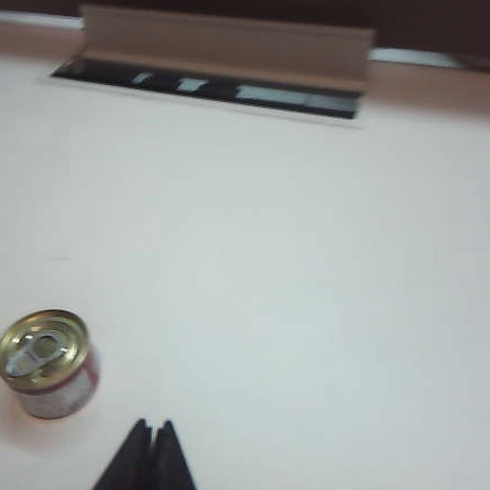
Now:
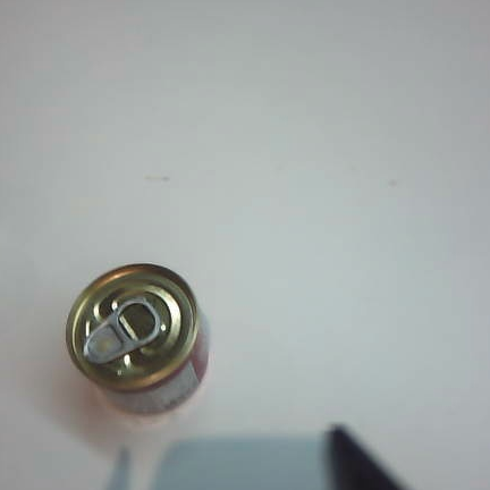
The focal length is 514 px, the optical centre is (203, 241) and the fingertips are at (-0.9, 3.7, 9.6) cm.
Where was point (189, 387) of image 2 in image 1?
[87, 392]
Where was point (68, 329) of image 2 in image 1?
out of view
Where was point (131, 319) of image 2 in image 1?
[41, 346]
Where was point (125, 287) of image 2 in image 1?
[37, 326]
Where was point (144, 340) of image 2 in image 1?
[51, 358]
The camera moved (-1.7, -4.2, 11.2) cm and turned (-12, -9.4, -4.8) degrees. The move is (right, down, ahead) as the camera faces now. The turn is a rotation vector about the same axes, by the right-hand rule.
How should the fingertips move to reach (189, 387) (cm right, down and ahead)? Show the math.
In image 1: (87, 392)
Lens distortion: small
Corrected for the turn = (87, 392) rotated by (12, 9.4, 4.8) degrees = (169, 272)
Shift in y = 272 - 387 = -115 px
Pixels from centre = 272 - 241 = 31 px
Depth = (focal length * move down - pixels from centre * move ahead) / shift = (514 * (-4.2) - 31 * 11.2) / (-115) = (-2158.8 - 347.2) / (-115) = -2506 / (-115) = 21.8 cm
Right of the camera = (x - centre x) * depth / focal length = (189 - 203) * 21.8 / 514 = -0.6 cm
Down from the camera = (y - centre y) * depth / focal length = (387 - 241) * 21.8 / 514 = 6.2 cm
Offset = (right, down, depth) - fingertips = (-0.6, 6.2, 21.8) - (-0.9, 3.7, 9.6) = (0.3, 2.5, 12.2) cm
Between the fingers? no
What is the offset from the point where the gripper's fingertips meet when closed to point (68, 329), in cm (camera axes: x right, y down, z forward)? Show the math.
In image 1: out of view, so can't triangulate
Estimated depth: about 21.1 cm
Right of the camera = (x - centre x) * depth / focal length = (68 - 203) * 21.1 / 514 = -5.5 cm
Down from the camera = (y - centre y) * depth / focal length = (329 - 241) * 21.1 / 514 = 3.6 cm
Offset = (right, down, depth) - fingertips = (-5.5, 3.6, 21.1) - (-0.9, 3.7, 9.6) = (-4.6, -0.1, 11.5) cm
Between the fingers? no
